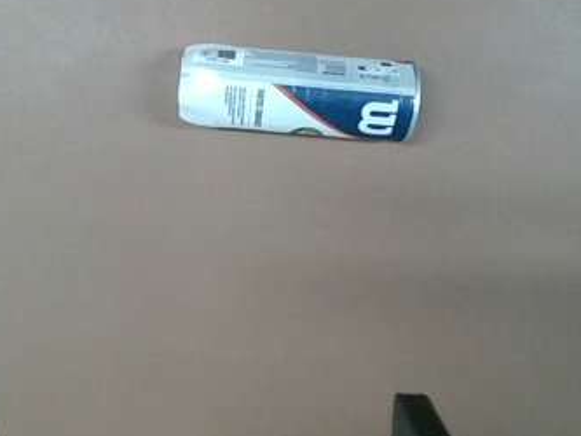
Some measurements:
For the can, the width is 0.071 m.
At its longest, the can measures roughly 0.209 m.
